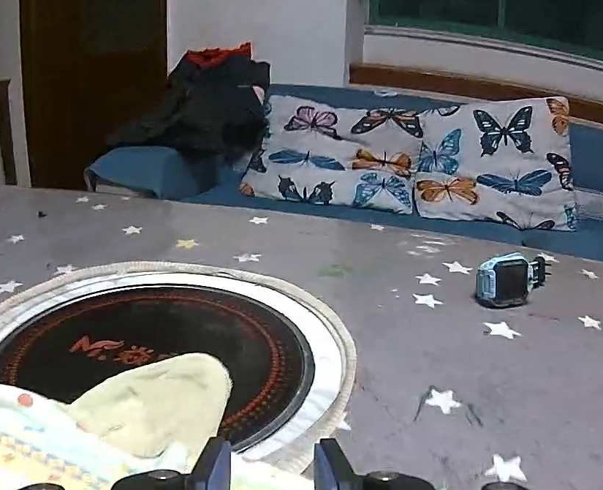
the surface at (294, 148) depth - 6 ft
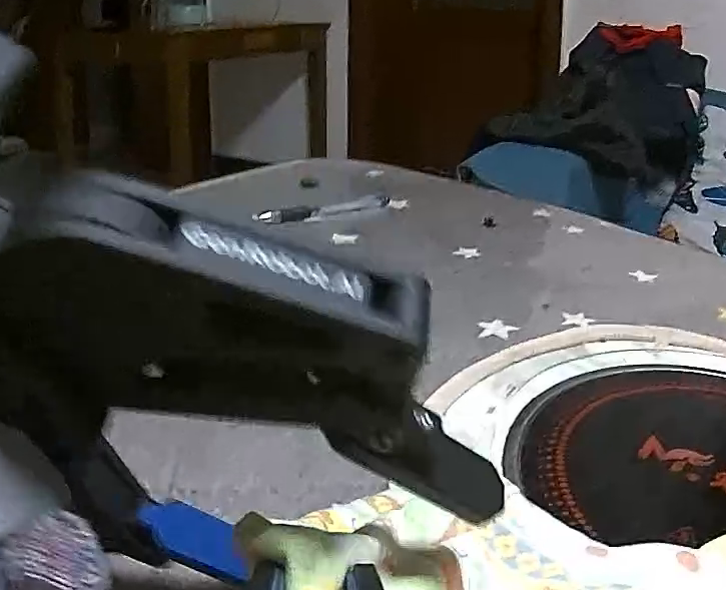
the surface at (276, 116) depth - 10 ft
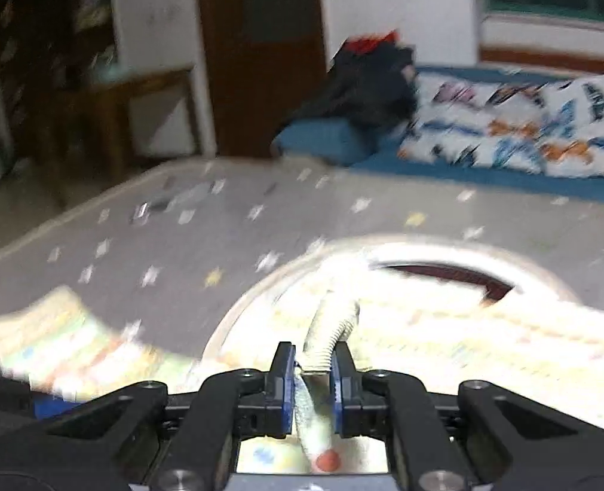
the surface at (553, 185) depth - 5 ft
